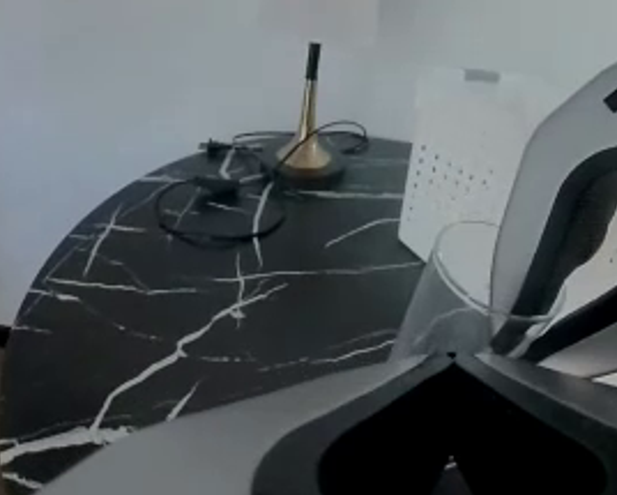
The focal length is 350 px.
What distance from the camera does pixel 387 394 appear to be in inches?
3.32

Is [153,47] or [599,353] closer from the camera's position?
[599,353]

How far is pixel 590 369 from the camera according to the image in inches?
3.35

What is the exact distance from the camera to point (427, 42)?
579 millimetres

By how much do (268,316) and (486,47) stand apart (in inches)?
26.05

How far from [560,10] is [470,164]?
628 mm

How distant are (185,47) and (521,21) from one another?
68.0cm

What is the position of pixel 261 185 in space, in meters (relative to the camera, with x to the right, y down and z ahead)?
(-0.071, -0.089, 0.529)

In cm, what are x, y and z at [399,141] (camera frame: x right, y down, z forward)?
(18.0, -21.9, 68.3)

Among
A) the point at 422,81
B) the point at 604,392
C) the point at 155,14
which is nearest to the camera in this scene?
the point at 604,392

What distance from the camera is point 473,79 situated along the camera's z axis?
0.348m

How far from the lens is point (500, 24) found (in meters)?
0.544

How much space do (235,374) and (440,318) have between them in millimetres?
221

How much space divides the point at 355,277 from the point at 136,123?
1.829ft

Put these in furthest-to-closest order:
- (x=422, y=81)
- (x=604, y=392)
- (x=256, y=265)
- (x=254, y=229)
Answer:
(x=254, y=229) > (x=256, y=265) > (x=422, y=81) > (x=604, y=392)

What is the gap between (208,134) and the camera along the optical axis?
696mm

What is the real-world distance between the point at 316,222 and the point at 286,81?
329 millimetres

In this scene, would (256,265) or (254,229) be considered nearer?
(256,265)

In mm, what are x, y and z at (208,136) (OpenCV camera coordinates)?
(-205, -210, 699)

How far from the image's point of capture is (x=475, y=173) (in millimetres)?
286

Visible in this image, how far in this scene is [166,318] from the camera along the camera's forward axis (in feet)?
1.127

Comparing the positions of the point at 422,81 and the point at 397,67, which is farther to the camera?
the point at 397,67

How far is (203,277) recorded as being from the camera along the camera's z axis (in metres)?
0.386
